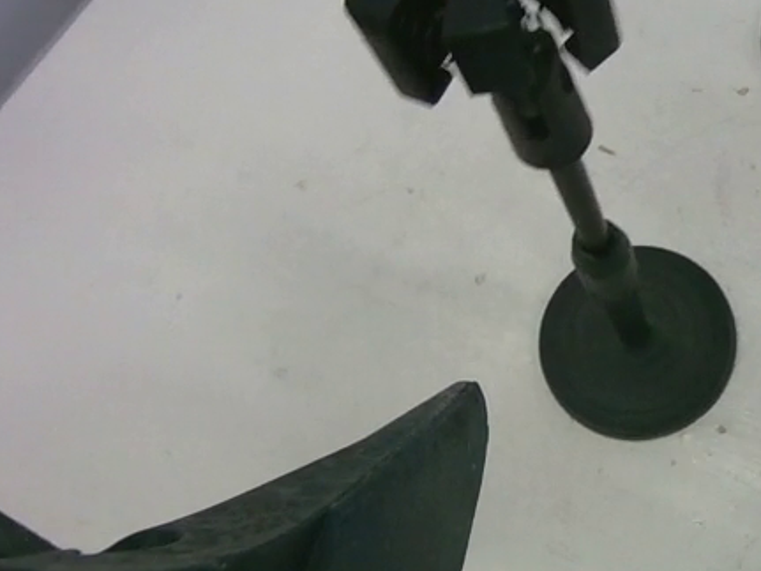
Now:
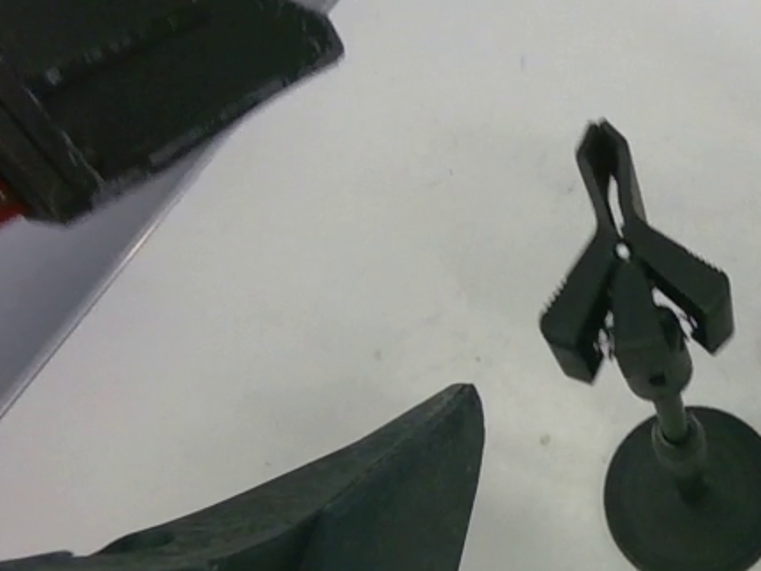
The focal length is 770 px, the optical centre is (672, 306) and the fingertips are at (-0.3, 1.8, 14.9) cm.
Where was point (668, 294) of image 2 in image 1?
out of view
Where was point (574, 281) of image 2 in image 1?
out of view
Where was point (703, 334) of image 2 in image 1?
[577, 44]
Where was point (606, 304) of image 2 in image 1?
out of view
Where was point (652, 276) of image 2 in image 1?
out of view
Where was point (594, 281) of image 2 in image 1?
out of view
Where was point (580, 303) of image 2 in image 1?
out of view
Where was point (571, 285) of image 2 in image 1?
out of view
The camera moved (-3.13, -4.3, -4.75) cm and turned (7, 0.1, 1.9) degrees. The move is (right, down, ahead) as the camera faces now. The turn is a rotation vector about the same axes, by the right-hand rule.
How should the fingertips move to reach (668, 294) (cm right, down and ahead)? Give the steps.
Same point in image 1: out of view, so can't triangulate
Depth by eye ≈ 21.0 cm
Right of the camera = (x − centre x) × depth ÷ focal length = (668 − 672) × 21.0 ÷ 770 = -0.1 cm
Down from the camera = (y − centre y) × depth ÷ focal length = (294 − 306) × 21.0 ÷ 770 = -0.3 cm
From the fingertips = (right, down, depth) − fingertips = (-0.1, -0.3, 21.0) − (-0.3, 1.8, 14.9) = (0.2, -2.1, 6.1) cm
If I closed now, would that point be between the fingertips? no
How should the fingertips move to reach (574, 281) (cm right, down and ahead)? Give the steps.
Same point in image 1: out of view, so can't triangulate
Depth by eye ≈ 20.8 cm
Right of the camera = (x − centre x) × depth ÷ focal length = (574 − 672) × 20.8 ÷ 770 = -2.6 cm
Down from the camera = (y − centre y) × depth ÷ focal length = (281 − 306) × 20.8 ÷ 770 = -0.7 cm
From the fingertips = (right, down, depth) − fingertips = (-2.6, -0.7, 20.8) − (-0.3, 1.8, 14.9) = (-2.3, -2.5, 5.9) cm
If I closed now, would that point be between the fingertips? no
